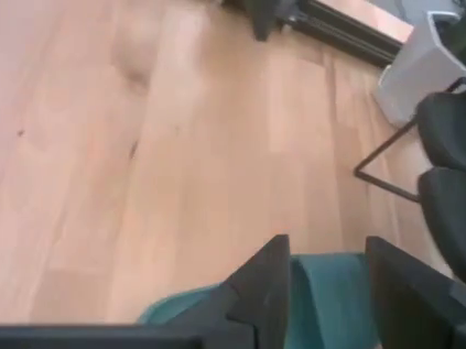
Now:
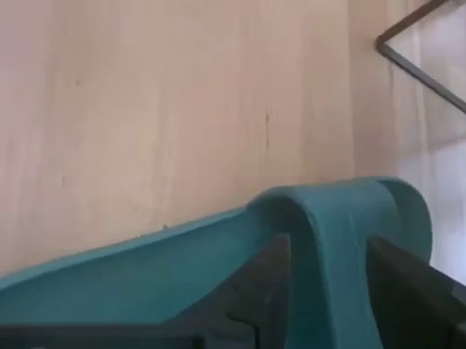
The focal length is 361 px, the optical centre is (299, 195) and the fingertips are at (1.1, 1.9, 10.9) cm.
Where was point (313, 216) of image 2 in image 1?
[308, 271]
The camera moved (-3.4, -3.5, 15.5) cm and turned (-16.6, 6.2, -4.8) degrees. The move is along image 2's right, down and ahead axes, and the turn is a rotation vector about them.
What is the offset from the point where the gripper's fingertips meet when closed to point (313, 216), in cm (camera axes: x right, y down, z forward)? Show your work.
Match in image 1: (308, 271)
Lens distortion: small
With the camera's turn undone = (308, 271) rotated by (16.6, -6.2, 4.8) degrees = (267, 164)
Disparity in y = 164 - 216 = -52 px
Pixels from centre = 164 - 195 = -31 px
Depth = (focal length · move down - pixels from centre · move ahead) / disparity = (361 · (-3.5) - (-31) · 15.5) / (-52) = (-1263.5 - (-480.5)) / (-52) = -783 / (-52) = 15.1 cm
Right of the camera = (x - centre x) · depth / focal length = (313 - 299) · 15.1 / 361 = 0.6 cm
Down from the camera = (y - centre y) · depth / focal length = (216 - 195) · 15.1 / 361 = 0.9 cm
Offset = (right, down, depth) - fingertips = (0.6, 0.9, 15.1) - (1.1, 1.9, 10.9) = (-0.5, -1.0, 4.2) cm
Between the fingers? no
